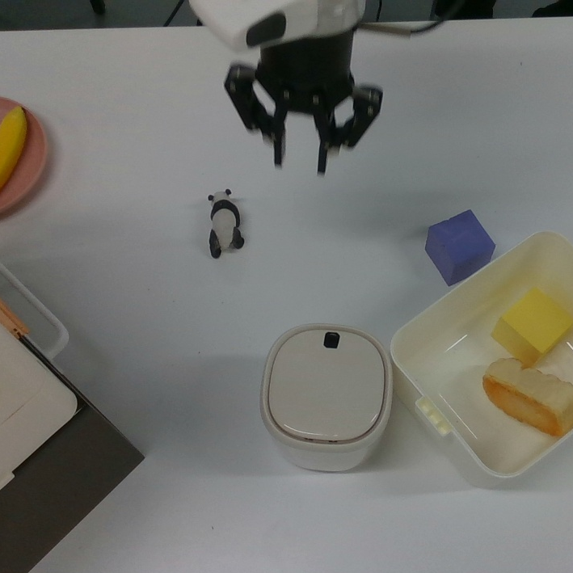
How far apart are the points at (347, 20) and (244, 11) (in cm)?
7.9
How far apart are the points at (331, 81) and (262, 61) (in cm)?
5.9
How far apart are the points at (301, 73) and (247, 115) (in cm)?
9.6
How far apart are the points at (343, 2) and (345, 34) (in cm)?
4.1
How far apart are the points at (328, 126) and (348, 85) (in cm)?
4.6
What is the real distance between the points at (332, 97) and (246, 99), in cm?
7.8
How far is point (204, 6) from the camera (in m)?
0.504
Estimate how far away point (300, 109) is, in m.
0.633
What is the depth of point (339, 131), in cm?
66.3
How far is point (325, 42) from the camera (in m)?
0.547
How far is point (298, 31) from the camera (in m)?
0.520
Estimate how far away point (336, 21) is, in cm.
52.5
